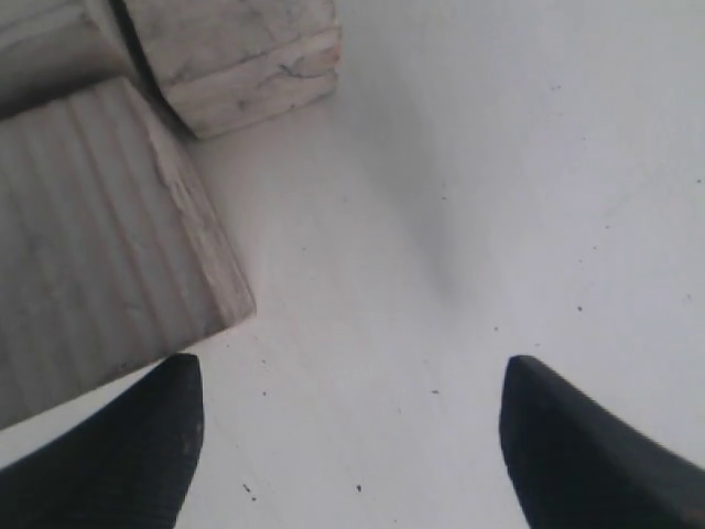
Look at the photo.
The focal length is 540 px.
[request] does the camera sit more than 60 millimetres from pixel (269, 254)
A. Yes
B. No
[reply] A
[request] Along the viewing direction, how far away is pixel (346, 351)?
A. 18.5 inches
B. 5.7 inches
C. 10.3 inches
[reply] B
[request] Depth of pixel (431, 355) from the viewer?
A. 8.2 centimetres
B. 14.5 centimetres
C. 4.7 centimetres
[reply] B
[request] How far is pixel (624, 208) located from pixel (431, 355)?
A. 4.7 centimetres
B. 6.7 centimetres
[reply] B
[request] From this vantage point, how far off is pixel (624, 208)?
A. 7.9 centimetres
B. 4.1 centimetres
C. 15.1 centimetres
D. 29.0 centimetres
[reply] C
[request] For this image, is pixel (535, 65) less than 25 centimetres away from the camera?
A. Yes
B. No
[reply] A
